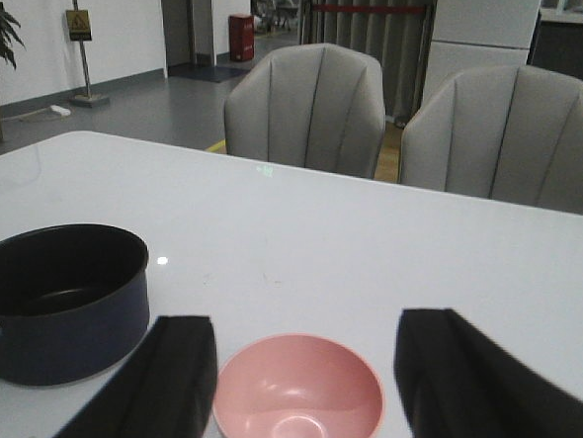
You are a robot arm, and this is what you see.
<question>If you measured straight from the surface at (294, 122) to the surface at (432, 246) with a ruler, what would you get? Report lengths in cm. No need to be exact.</question>
<answer>Roughly 77 cm.</answer>
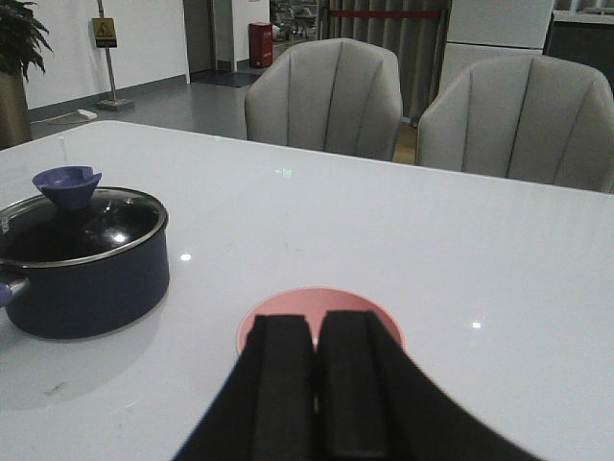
<question>If you measured straight from the surface at (495, 210) to the surface at (436, 170) with a ruler, what would you get? Report lengths in cm. No need to be exact.</question>
<answer>Roughly 18 cm.</answer>
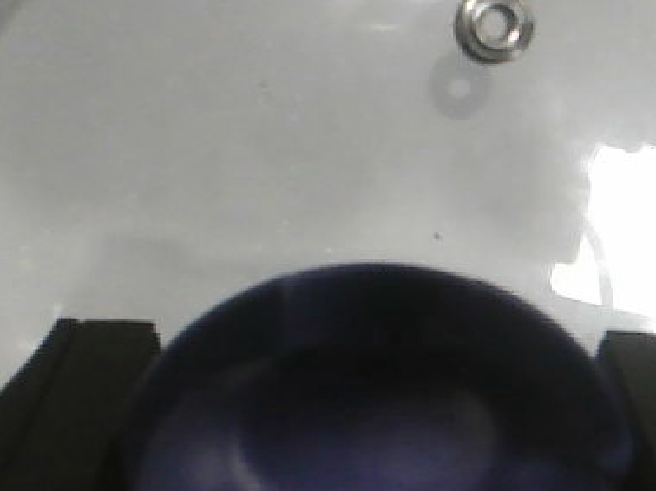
<question>If you measured straight from the surface at (28, 436) to the surface at (492, 446) with a ruler, what would you get? Report lengths in cm. No need to be exact.</question>
<answer>Roughly 5 cm.</answer>
